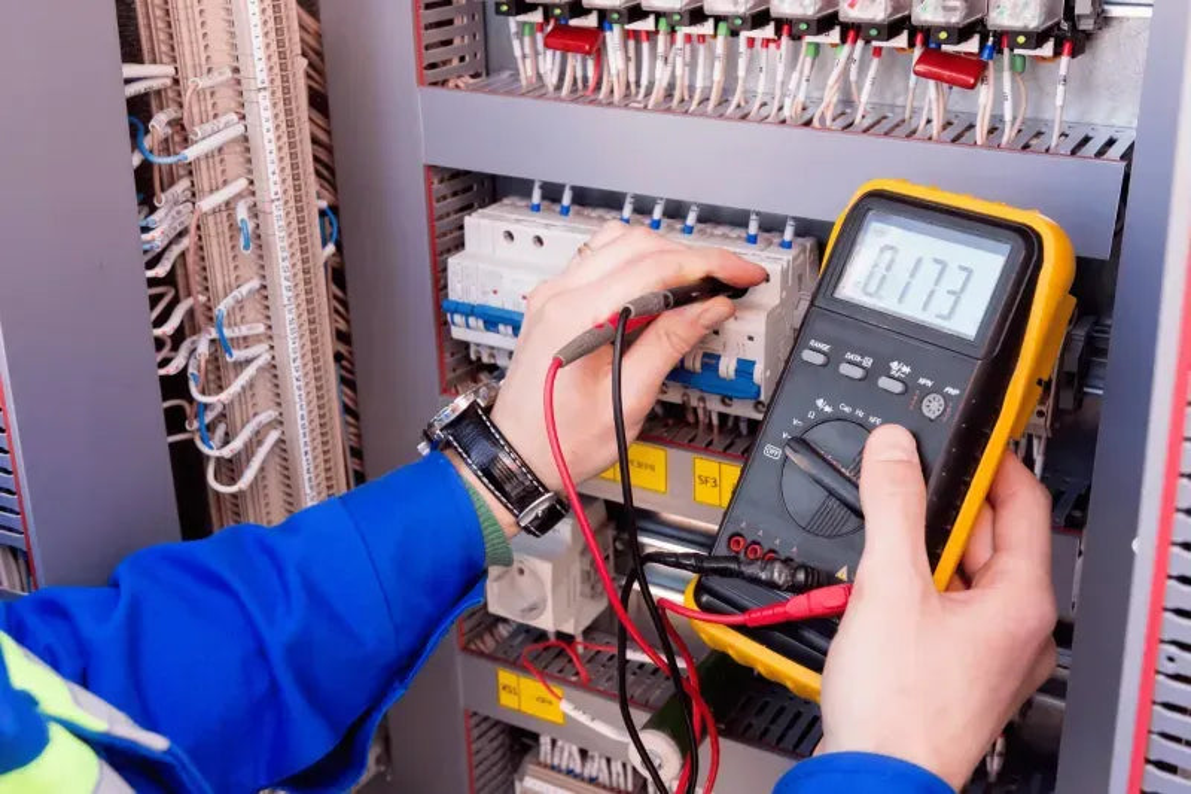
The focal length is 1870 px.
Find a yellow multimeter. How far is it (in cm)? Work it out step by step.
Position in the image: (905, 364)
Edges: (736, 659), (1004, 207)
Size in the image = √((1004 − 736)² + (659 − 207)²) = 525 px
Physical size ≈ 20.9 cm
Depth = focal length × physical size / size in the image = 1870 × 20.9 / 525 = 74.4 cm
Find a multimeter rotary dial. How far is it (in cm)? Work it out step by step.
Position in the image: (825, 478)
Edges: (821, 537), (829, 422)
Size in the image = √((829 − 821)² + (537 − 422)²) = 115 px
Physical size ≈ 4.6 cm
Depth = focal length × physical size / size in the image = 1870 × 4.6 / 115 = 74.8 cm
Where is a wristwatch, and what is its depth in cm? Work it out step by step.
Position in the image: (493, 461)
Edges: (445, 407), (553, 528)
Size in the image = √((553 − 445)² + (528 − 407)²) = 162 px
Physical size ≈ 7.1 cm
Depth = focal length × physical size / size in the image = 1870 × 7.1 / 162 = 82.0 cm
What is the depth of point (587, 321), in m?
0.80
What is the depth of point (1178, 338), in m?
0.58
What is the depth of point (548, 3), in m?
0.88
